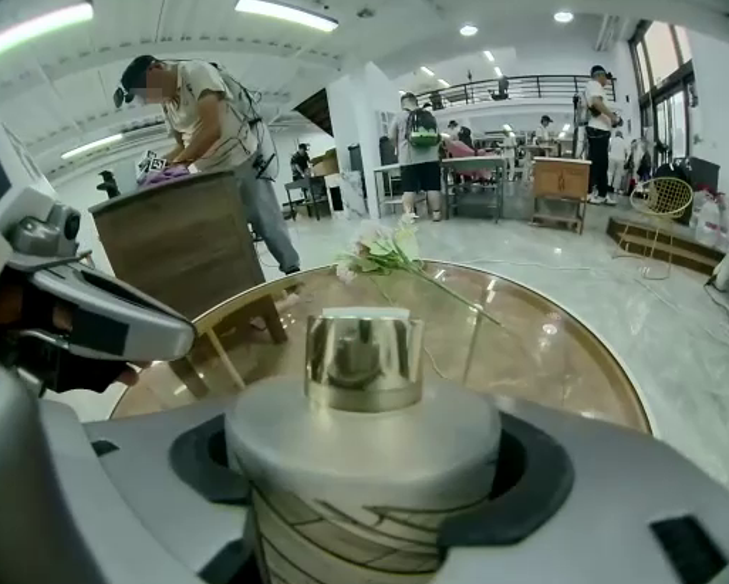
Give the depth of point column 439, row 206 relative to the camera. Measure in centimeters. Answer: 241.4cm
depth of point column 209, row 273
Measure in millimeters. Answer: 632mm
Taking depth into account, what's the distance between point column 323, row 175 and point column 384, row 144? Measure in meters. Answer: 1.324m
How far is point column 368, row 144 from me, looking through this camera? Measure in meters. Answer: 2.886m
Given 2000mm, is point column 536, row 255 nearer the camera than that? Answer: Yes
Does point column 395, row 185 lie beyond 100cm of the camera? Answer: Yes
